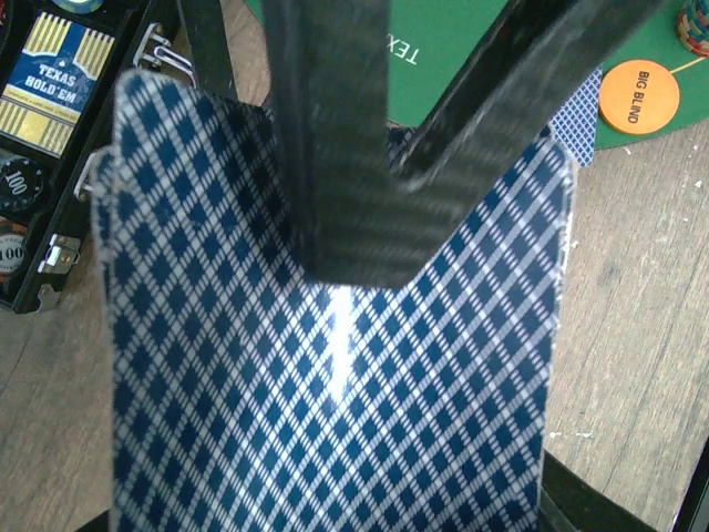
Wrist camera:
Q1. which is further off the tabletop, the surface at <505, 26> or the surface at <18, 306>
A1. surface at <505, 26>

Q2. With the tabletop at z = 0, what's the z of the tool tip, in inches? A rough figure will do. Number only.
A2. 7

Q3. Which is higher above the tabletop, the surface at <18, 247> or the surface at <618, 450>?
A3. surface at <18, 247>

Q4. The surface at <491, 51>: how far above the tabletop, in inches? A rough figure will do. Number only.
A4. 9

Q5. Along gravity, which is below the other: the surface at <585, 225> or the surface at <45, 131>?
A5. surface at <585, 225>

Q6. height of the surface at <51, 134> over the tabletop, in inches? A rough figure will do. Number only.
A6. 1

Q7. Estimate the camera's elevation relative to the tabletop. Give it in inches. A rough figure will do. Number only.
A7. 11

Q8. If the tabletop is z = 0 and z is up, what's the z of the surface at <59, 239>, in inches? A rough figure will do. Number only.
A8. 1

